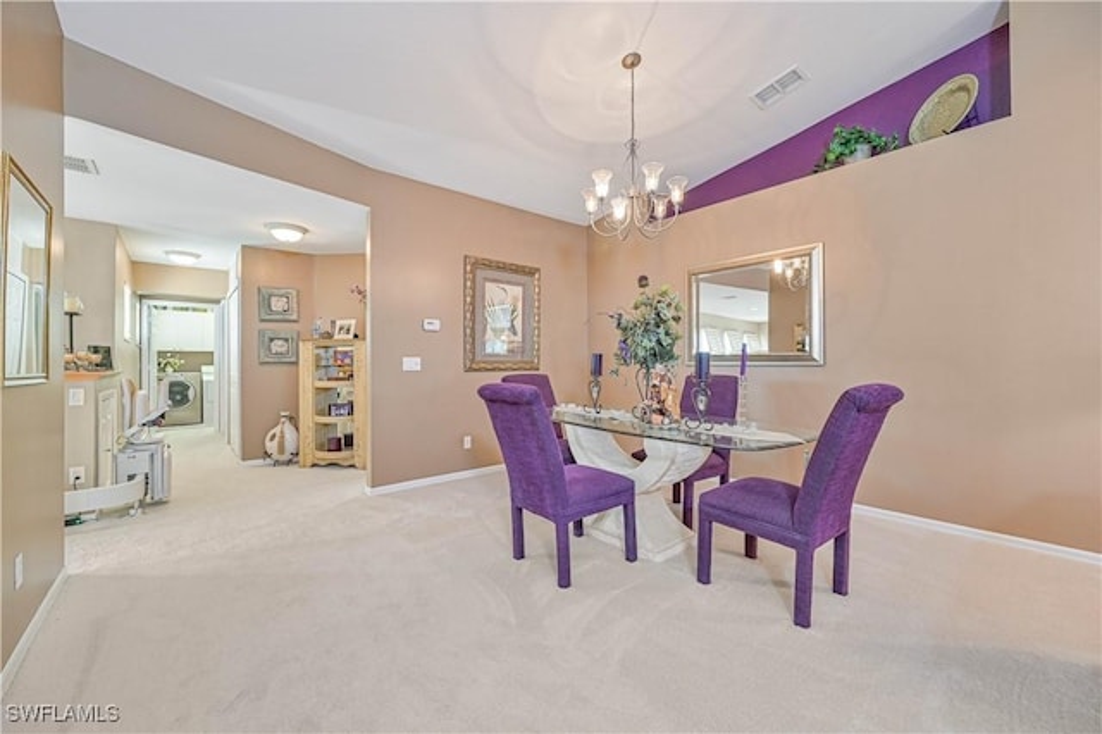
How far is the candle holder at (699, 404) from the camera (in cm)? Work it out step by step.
Edges: (694, 378), (699, 431)
True size ≈ 29.9 cm
Size in the image = √((699 − 694)² + (431 − 378)²) = 53 px
Focal length ≈ 450 px
Depth = focal length × true size ÷ size in the image = 450 × 29.9 ÷ 53 = 253.9 cm
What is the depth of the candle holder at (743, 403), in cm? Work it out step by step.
Edges: (741, 375), (744, 426)
True size ≈ 36.6 cm
Size in the image = √((744 − 741)² + (426 − 375)²) = 51 px
Depth = focal length × true size ÷ size in the image = 450 × 36.6 ÷ 51 = 322.9 cm
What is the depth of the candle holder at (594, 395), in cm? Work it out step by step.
Edges: (594, 373), (594, 413)
True size ≈ 27.0 cm
Size in the image = 413 − 373 = 40 px
Depth = focal length × true size ÷ size in the image = 450 × 27.0 ÷ 40 = 303.8 cm
